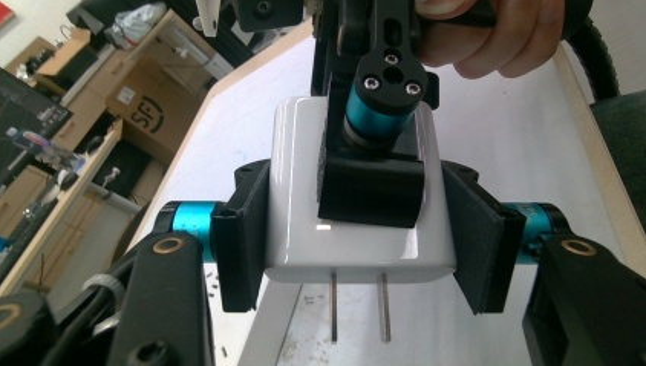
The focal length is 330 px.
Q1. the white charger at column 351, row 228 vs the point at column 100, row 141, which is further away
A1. point at column 100, row 141

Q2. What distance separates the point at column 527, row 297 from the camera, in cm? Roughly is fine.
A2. 15

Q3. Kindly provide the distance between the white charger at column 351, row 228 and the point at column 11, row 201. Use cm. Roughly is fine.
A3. 271

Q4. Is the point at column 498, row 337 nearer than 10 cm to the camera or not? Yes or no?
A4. No.

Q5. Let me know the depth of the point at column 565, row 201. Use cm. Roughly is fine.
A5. 16

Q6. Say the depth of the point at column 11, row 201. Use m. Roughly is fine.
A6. 2.01

